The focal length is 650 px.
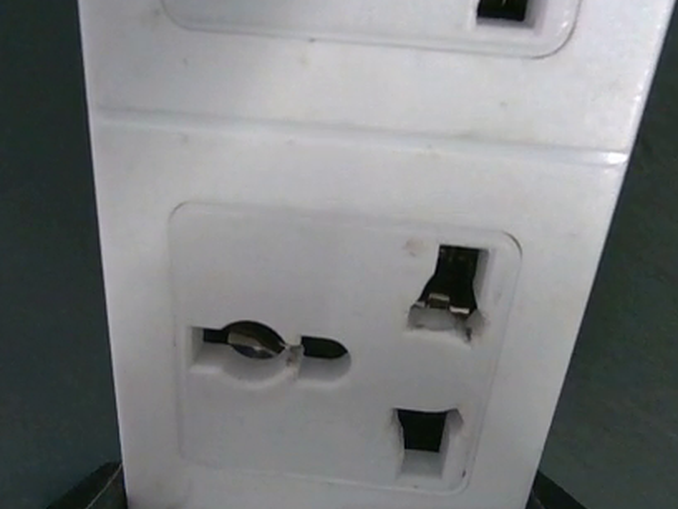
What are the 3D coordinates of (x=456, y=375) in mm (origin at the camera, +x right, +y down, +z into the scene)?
(13, 14, 74)

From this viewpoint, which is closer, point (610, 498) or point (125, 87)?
point (125, 87)

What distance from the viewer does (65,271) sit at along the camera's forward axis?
12.9 cm

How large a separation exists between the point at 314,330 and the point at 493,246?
2.1 cm

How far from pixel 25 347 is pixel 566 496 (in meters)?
0.12

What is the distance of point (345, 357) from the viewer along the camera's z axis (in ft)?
0.25

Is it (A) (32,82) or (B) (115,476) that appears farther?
(A) (32,82)

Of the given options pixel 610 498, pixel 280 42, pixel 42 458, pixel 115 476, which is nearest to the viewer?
pixel 280 42

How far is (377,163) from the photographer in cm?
6.4

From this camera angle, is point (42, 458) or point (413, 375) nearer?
point (413, 375)

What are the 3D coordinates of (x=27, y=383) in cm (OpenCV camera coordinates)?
(-7.2, 3.0, 14.7)

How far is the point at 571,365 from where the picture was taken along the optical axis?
0.340ft

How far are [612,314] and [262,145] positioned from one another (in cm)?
6.2

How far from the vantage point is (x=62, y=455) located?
0.504 ft

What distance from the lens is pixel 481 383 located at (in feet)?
0.24

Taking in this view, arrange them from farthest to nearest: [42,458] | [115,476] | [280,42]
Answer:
[42,458], [115,476], [280,42]

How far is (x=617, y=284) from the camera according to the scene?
96 mm

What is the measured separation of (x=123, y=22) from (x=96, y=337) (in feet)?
0.29

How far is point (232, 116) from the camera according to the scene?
0.06 metres

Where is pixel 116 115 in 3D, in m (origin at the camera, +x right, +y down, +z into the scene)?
(-0.023, -0.014, 0.065)

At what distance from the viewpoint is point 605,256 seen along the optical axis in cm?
9.5

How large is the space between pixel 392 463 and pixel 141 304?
0.04 meters
